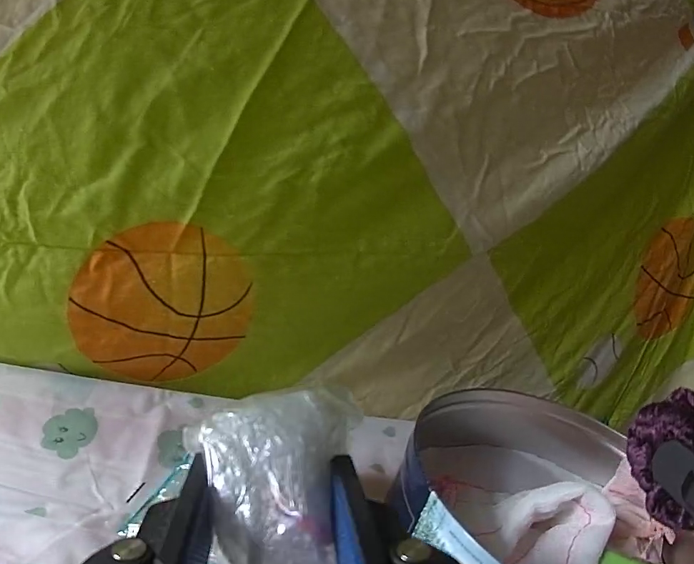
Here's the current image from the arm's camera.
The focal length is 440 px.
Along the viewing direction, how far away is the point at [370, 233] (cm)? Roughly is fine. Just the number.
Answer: 33
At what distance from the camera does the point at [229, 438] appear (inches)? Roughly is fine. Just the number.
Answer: 4
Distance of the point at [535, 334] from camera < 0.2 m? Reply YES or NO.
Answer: NO
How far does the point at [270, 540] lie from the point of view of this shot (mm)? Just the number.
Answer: 97
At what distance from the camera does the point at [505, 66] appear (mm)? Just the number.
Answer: 315
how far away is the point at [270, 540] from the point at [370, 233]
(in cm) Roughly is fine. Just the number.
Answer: 26
